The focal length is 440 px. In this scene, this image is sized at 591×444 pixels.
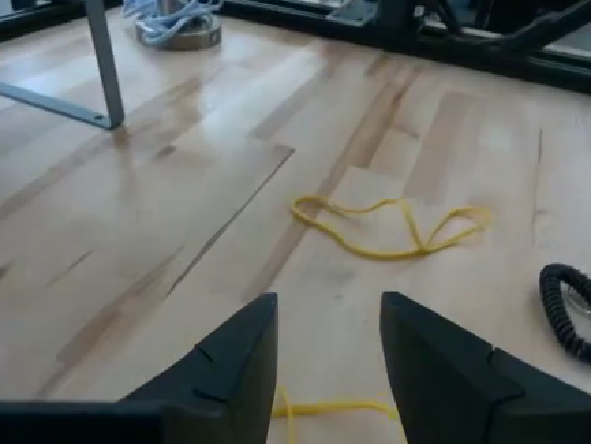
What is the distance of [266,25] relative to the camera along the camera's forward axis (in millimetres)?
602

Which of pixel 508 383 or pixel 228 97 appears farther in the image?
pixel 228 97

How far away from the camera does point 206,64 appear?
18.74 inches

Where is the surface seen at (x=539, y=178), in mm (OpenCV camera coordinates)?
(190, -34, 345)

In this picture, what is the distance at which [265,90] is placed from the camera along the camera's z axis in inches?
17.05

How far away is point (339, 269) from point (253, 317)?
16.5 cm

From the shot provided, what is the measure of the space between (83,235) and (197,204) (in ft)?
0.230

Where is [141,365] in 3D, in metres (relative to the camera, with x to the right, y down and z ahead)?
(-0.068, 0.063, 0.193)

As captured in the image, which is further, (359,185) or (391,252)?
(359,185)

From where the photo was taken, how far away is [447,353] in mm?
73

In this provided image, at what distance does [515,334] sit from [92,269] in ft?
0.733

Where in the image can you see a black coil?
(580, 310)

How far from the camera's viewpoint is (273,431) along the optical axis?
17.5 centimetres

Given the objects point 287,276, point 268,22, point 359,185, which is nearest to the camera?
point 287,276

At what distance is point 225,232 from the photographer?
0.877ft

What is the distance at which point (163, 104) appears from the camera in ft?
1.295

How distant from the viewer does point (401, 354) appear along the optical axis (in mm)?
92

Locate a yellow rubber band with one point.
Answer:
[335,406]

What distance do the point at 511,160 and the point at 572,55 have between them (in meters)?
0.261
